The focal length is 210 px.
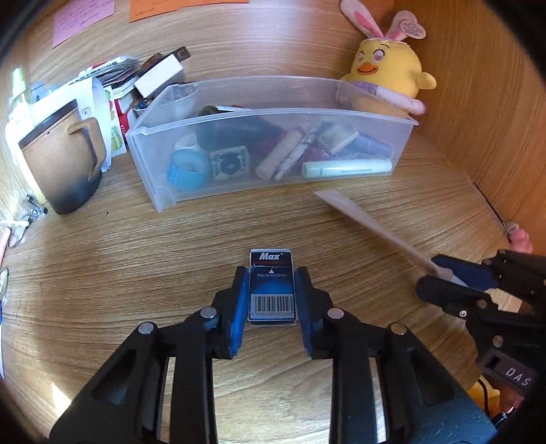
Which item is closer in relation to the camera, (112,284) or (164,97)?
(112,284)

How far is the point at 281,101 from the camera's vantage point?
26.5cm

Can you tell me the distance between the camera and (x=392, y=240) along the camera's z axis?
0.439 feet

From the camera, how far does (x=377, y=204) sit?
181 millimetres

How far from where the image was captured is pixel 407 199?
0.19 meters

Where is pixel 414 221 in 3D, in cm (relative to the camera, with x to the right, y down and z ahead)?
(13.6, 0.0, 16.8)

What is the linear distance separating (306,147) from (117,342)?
0.20m

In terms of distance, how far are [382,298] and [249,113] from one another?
152 millimetres

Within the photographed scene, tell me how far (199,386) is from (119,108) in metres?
0.32

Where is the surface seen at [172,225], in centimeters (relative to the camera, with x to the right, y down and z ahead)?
(-8.2, 0.4, 15.8)

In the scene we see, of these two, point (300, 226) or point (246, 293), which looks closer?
point (246, 293)

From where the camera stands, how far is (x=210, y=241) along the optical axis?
0.15 m

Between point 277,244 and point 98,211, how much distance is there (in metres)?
0.19

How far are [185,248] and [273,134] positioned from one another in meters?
0.11

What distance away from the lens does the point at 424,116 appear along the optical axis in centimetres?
29.8

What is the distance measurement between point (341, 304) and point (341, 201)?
0.294 feet

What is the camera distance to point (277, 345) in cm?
10.2

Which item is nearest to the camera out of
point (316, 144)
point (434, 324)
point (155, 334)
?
point (155, 334)

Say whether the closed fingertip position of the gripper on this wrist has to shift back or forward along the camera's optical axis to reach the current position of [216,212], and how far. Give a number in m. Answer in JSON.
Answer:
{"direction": "forward", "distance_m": 0.038}

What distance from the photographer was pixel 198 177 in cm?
15.9

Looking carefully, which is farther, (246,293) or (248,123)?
(248,123)

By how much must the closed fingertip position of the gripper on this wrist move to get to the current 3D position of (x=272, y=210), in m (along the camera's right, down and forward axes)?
(0.000, -0.043, 0.041)

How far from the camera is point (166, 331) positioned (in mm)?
68

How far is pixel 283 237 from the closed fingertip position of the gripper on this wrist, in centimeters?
3.3

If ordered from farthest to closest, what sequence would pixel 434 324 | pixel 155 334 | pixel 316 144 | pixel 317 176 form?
pixel 317 176 > pixel 316 144 > pixel 434 324 > pixel 155 334

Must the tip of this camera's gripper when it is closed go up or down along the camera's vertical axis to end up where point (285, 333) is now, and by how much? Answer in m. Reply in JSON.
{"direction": "down", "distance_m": 0.029}

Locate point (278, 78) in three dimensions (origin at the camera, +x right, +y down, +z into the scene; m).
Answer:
(0.008, -0.193, 0.237)
